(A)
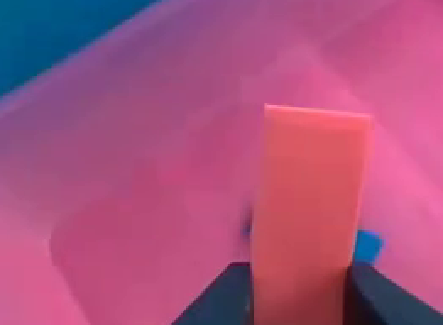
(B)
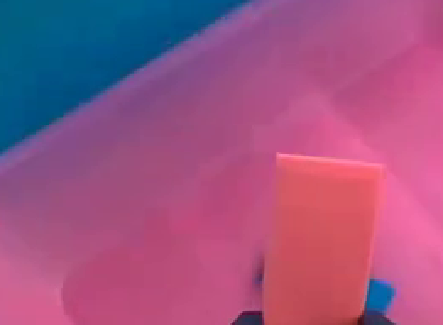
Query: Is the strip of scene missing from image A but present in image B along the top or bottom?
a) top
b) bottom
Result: a
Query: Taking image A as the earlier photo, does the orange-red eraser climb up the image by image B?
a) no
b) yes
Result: a
